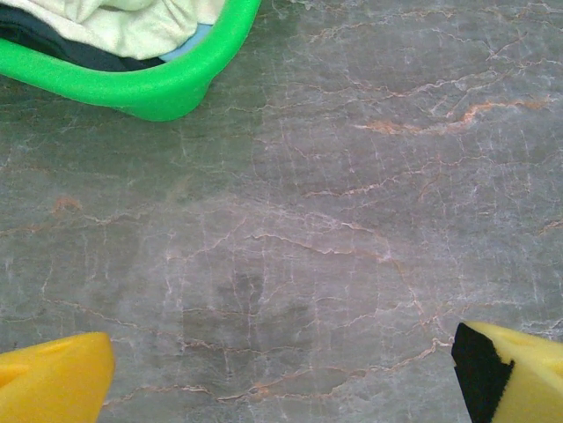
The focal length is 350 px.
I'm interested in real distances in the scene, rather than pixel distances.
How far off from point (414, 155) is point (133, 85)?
206mm

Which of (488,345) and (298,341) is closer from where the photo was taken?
(488,345)

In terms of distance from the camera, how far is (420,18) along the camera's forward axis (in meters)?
0.298

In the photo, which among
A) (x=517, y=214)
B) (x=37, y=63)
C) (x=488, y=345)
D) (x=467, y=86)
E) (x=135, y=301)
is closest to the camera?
(x=488, y=345)

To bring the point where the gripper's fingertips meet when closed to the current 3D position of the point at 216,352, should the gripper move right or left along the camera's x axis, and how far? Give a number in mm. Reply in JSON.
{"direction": "left", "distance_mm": 40}

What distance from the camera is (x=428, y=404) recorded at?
0.228m

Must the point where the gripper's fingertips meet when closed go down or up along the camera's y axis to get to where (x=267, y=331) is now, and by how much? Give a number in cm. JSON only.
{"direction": "down", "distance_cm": 4.4}

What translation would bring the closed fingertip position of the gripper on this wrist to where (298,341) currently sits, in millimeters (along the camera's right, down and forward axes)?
(13, 51, 135)

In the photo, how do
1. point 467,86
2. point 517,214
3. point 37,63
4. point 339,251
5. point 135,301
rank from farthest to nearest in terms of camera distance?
point 467,86, point 517,214, point 339,251, point 135,301, point 37,63

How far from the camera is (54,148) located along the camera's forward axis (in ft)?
0.789

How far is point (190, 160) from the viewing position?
249 mm

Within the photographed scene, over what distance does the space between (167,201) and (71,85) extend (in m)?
0.101

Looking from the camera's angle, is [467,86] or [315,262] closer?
[315,262]

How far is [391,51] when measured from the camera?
0.287 meters

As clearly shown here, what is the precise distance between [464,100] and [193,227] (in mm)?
241

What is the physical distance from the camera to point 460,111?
28.1cm

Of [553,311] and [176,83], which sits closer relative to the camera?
[176,83]

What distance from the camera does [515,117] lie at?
0.285 meters

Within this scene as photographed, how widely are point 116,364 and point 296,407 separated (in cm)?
11.7

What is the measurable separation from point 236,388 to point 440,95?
0.270m

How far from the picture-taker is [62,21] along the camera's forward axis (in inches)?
7.45

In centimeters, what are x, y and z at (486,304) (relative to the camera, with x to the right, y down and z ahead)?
(15.1, 6.6, 24.7)

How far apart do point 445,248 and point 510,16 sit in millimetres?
227

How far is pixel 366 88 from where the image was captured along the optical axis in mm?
277

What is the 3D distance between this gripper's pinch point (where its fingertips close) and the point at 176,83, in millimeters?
123

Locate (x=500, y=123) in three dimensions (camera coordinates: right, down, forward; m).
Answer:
(0.184, -0.073, 0.282)

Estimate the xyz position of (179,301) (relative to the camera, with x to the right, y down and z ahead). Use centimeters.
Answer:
(-6.4, 5.9, 22.7)
